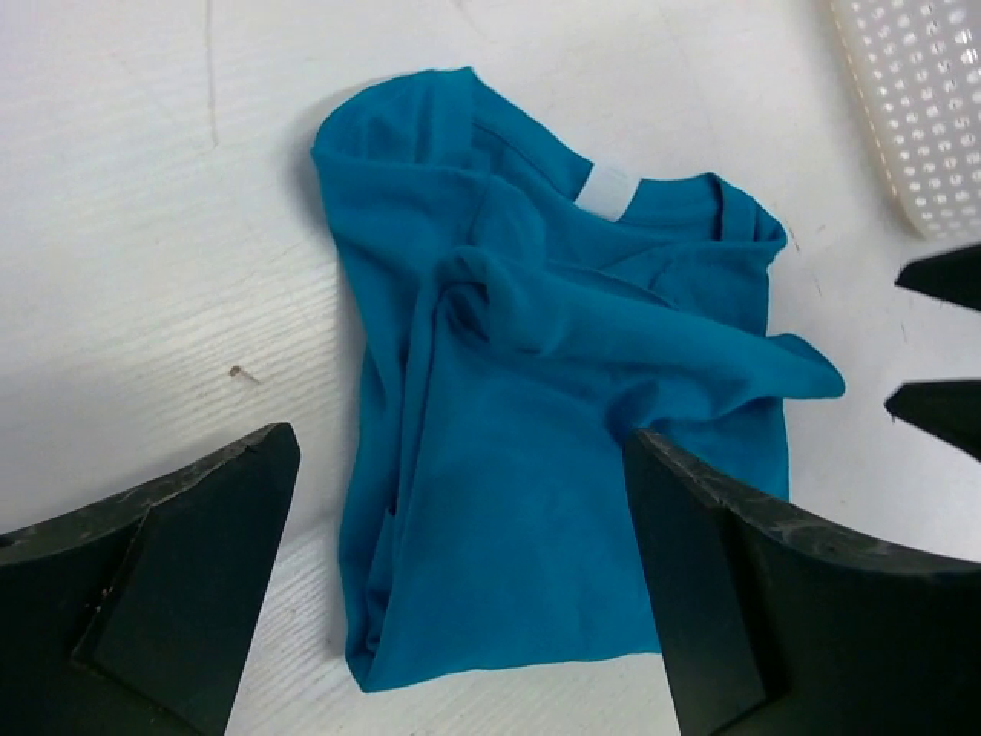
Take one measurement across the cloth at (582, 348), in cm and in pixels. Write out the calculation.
Physical size: about 20.6 cm
Opposite edges: (570, 150), (603, 658)
Size in pixels = sqrt((603 - 570)^2 + (658 - 150)^2) = 509 px
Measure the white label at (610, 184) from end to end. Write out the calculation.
Physical size: about 2.0 cm
Opposite edges: (596, 213), (618, 169)
Size in pixels = sqrt((618 - 596)^2 + (213 - 169)^2) = 49 px
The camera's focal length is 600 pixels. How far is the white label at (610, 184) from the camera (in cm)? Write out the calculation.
Distance = focal length * physical size / size in pixels = 600 * 2.0 / 49 = 24.5 cm
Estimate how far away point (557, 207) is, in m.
0.252
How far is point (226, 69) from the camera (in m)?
0.193
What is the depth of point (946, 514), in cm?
42.1
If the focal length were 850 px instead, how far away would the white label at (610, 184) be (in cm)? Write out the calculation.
Distance = focal length * physical size / size in pixels = 850 * 2.0 / 49 = 34.7 cm
